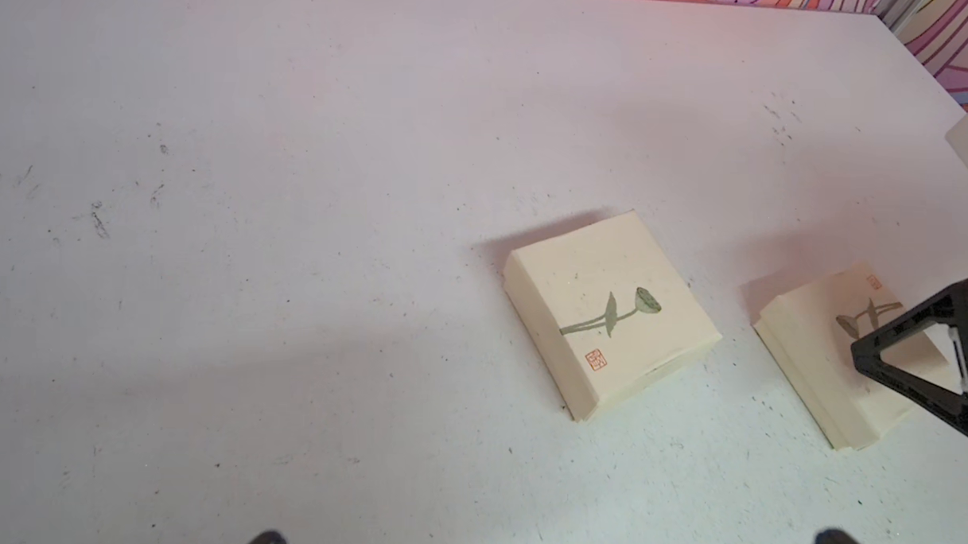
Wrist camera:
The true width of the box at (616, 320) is 9.0 cm.
